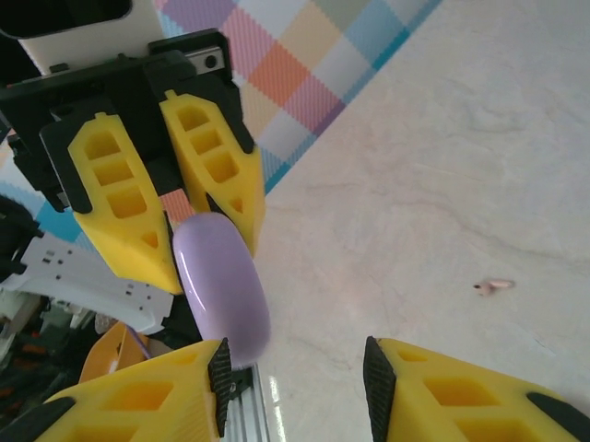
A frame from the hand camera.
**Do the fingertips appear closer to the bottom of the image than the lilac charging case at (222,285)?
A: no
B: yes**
B

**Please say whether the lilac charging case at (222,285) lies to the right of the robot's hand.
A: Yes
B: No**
B

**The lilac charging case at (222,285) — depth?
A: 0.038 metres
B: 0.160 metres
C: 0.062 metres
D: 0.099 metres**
D

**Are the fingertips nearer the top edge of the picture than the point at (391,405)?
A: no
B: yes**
B

